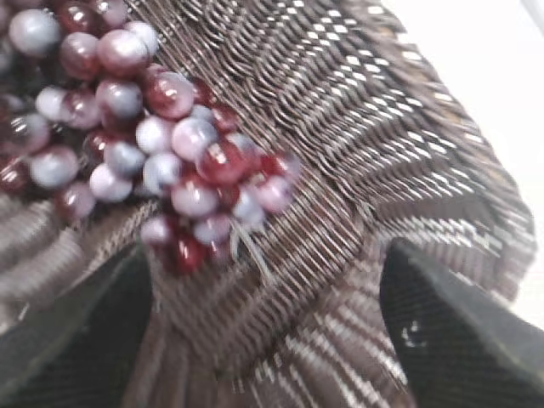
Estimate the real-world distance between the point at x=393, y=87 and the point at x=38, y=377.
Looks like 14.9cm.
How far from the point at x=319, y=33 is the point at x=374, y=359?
Around 14.1cm, point to point.
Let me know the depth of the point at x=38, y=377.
That's 6.3cm.
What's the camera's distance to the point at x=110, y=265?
Close to 10.1cm.
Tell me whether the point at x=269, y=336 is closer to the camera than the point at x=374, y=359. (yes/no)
No.
